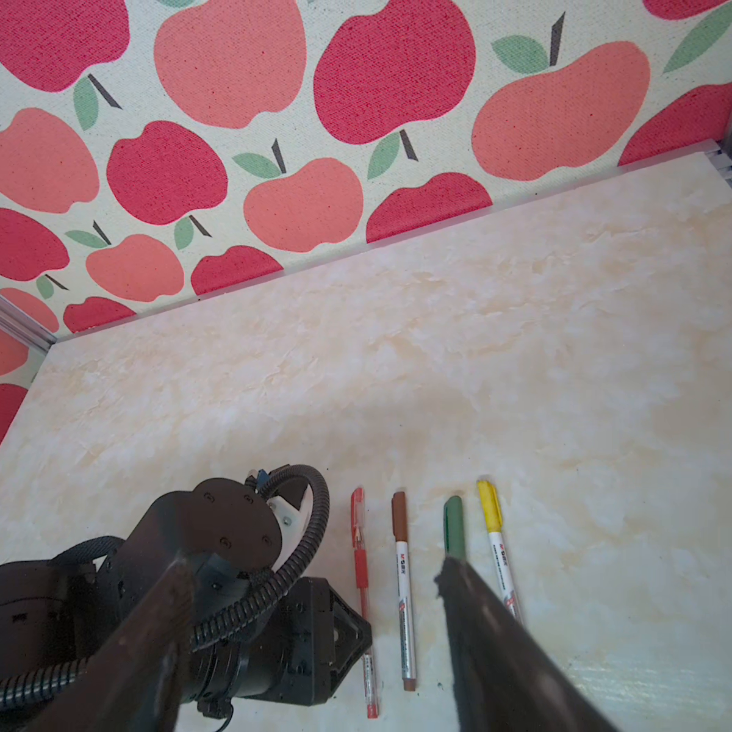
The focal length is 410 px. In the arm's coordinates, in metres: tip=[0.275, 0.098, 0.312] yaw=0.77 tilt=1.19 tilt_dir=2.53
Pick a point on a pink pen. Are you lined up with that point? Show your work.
Pink pen: at (357, 496)
Where the gripper would land if lowered straight down: (478, 665)
Offset right in the picture ~ -0.085 m
Offset up in the picture ~ 0.131 m
Picture right, in the arm's axes = (cos(yaw), sin(yaw)) = (cos(0.77), sin(0.77)) = (0.718, 0.696)
Picture up, in the arm's axes = (-sin(yaw), cos(yaw)) = (-0.696, 0.718)
Move = offset right * picture right + offset up * picture up = -0.085 * (0.718, 0.696) + 0.131 * (-0.696, 0.718) = (-0.152, 0.035) m
New position = tip + move = (0.275, 0.098) + (-0.152, 0.035) = (0.123, 0.133) m
Distance to move = sqrt((-0.152)**2 + 0.035**2) = 0.156 m
Lined up (within 0.02 m)? 0.156 >= 0.02, so no
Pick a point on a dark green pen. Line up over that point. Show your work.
Dark green pen: at (454, 512)
Where the gripper would land if lowered straight down: (478, 665)
Offset right in the picture ~ 0.007 m, ignoring height (the point only appears left of the landing spot because of the viewpoint)
Offset up in the picture ~ 0.102 m
Picture right, in the arm's axes = (cos(yaw), sin(yaw)) = (cos(0.77), sin(0.77)) = (0.718, 0.696)
Picture up, in the arm's axes = (-sin(yaw), cos(yaw)) = (-0.696, 0.718)
Move = offset right * picture right + offset up * picture up = 0.007 * (0.718, 0.696) + 0.102 * (-0.696, 0.718) = (-0.066, 0.078) m
New position = tip + move = (0.275, 0.098) + (-0.066, 0.078) = (0.209, 0.176) m
Distance to move = sqrt((-0.066)**2 + 0.078**2) = 0.102 m
Lined up before moving (within 0.02 m)? 0.102 >= 0.02, so no
